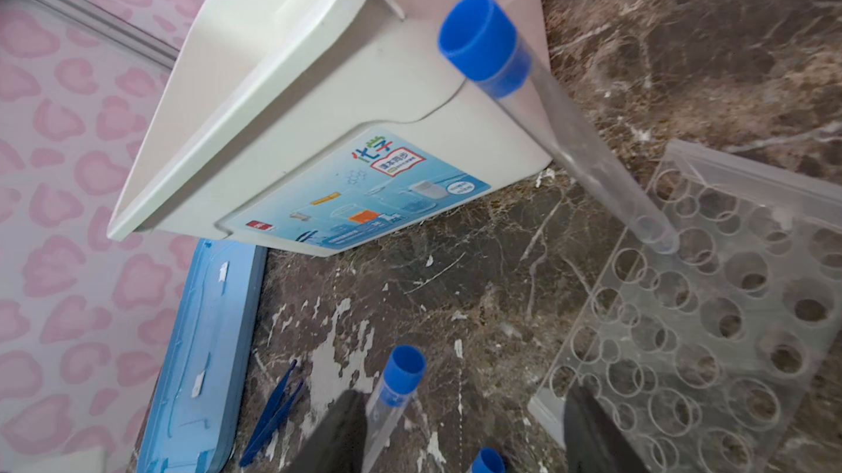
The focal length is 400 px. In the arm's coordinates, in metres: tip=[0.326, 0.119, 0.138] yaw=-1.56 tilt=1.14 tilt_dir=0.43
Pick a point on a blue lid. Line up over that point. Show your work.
Blue lid: pixel (403, 372)
Going straight down, the gripper lands at: (643, 412)
Error right in the image: about -0.059 m
Error up in the image: about 0.014 m
Image right, in the arm's axes = (cos(yaw), sin(yaw)) = (cos(-1.56), sin(-1.56)) = (0.011, -1.000)
Image up, in the arm's axes = (-sin(yaw), cos(yaw)) = (1.000, 0.011)
Move = error right * image right + error up * image up = -0.059 * (0.011, -1.000) + 0.014 * (1.000, 0.011) = (0.013, 0.059) m
New position = tip + move = (0.326, 0.119) + (0.013, 0.059) = (0.339, 0.178) m
Distance to move = sqrt(0.013^2 + 0.059^2) = 0.060 m
Already lined up (within 0.02 m)? 0.060 >= 0.02, so no
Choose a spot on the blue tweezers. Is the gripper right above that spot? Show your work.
Blue tweezers: pixel (278, 407)
Going straight down, the gripper lands at: (643, 412)
Error right in the image: about -0.335 m
Error up in the image: about 0.010 m
Image right, in the arm's axes = (cos(yaw), sin(yaw)) = (cos(-1.56), sin(-1.56)) = (0.011, -1.000)
Image up, in the arm's axes = (-sin(yaw), cos(yaw)) = (1.000, 0.011)
Move = error right * image right + error up * image up = -0.335 * (0.011, -1.000) + 0.010 * (1.000, 0.011) = (0.006, 0.335) m
New position = tip + move = (0.326, 0.119) + (0.006, 0.335) = (0.332, 0.454) m
Distance to move = sqrt(0.006^2 + 0.335^2) = 0.335 m
Lined up (within 0.02 m)? 0.335 >= 0.02, so no
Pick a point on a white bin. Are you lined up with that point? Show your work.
White bin: pixel (321, 133)
Going straight down, the gripper lands at: (643, 412)
Error right in the image: about -0.085 m
Error up in the image: about 0.116 m
Image right, in the arm's axes = (cos(yaw), sin(yaw)) = (cos(-1.56), sin(-1.56)) = (0.011, -1.000)
Image up, in the arm's axes = (-sin(yaw), cos(yaw)) = (1.000, 0.011)
Move = error right * image right + error up * image up = -0.085 * (0.011, -1.000) + 0.116 * (1.000, 0.011) = (0.115, 0.086) m
New position = tip + move = (0.326, 0.119) + (0.115, 0.086) = (0.441, 0.205) m
Distance to move = sqrt(0.115^2 + 0.086^2) = 0.144 m
Lined up (within 0.02 m)? 0.144 >= 0.02, so no
